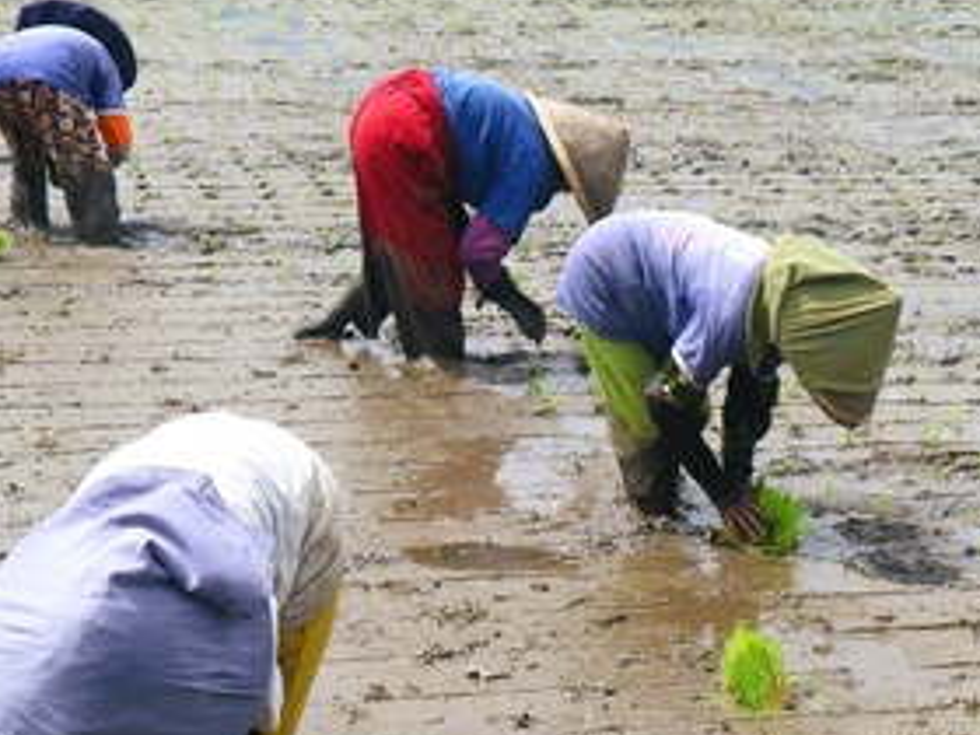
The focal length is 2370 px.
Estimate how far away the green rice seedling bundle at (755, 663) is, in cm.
523.4
